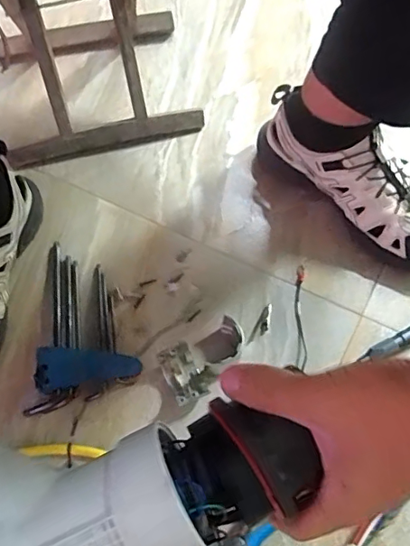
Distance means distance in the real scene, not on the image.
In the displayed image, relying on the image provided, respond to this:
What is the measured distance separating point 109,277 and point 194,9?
509 millimetres

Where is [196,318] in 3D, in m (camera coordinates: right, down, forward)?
(-0.010, 0.052, 0.583)

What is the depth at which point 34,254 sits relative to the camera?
0.627 meters

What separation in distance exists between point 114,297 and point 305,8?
59.1cm

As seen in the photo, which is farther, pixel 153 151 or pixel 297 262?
pixel 153 151

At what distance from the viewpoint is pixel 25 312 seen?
59.5 cm

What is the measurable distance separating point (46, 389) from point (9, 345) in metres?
0.096

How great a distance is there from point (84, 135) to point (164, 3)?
1.087 feet

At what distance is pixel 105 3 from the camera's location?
0.858 meters

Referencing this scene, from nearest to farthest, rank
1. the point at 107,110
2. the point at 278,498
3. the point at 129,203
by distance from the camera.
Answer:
the point at 278,498 < the point at 129,203 < the point at 107,110

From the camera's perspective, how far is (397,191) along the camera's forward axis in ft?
1.928

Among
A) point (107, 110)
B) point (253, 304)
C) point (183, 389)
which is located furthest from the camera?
point (107, 110)

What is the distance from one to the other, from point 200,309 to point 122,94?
35.9 centimetres

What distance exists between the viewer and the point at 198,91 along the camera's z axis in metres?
0.760

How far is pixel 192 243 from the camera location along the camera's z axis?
63.5 centimetres

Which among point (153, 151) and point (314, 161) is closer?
point (314, 161)

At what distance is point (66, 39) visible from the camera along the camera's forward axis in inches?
31.12

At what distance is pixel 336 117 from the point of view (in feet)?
1.771

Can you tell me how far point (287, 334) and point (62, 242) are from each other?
29.4cm

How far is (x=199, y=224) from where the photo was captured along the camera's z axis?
0.652 m

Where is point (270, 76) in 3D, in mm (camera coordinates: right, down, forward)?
(96, -292, 787)

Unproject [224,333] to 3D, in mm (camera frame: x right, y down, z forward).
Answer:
(21, 68, 573)

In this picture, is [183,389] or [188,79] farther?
[188,79]
